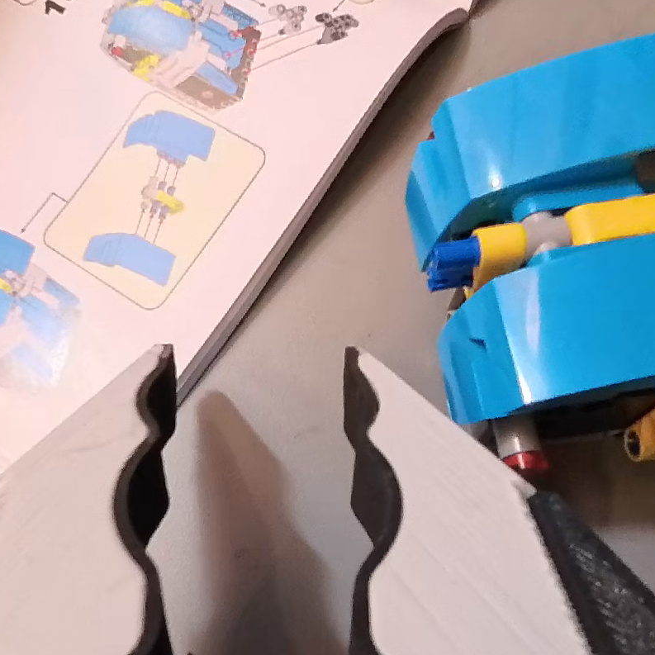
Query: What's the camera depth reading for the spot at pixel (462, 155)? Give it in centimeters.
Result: 13.3
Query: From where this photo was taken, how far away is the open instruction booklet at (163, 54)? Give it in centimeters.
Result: 19.3
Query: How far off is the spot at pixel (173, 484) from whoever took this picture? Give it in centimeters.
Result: 15.4
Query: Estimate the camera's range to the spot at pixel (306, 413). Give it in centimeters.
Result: 16.2
